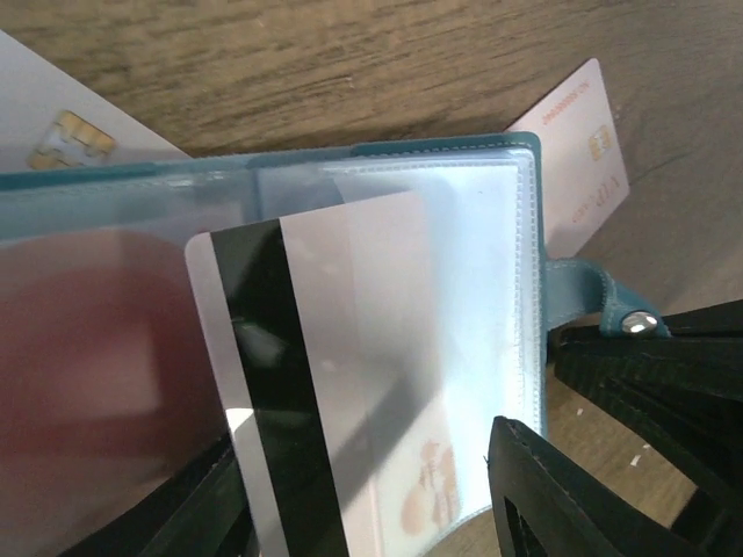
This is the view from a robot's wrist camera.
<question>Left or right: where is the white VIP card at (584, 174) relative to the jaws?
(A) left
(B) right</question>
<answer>B</answer>
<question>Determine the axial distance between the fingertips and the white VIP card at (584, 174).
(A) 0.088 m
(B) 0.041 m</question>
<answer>A</answer>
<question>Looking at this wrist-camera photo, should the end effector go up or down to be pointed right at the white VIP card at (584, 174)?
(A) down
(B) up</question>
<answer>B</answer>
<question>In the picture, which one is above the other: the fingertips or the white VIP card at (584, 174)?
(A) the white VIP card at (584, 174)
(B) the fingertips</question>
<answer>A</answer>
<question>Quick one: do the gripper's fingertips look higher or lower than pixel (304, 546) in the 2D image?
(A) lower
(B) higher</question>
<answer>B</answer>
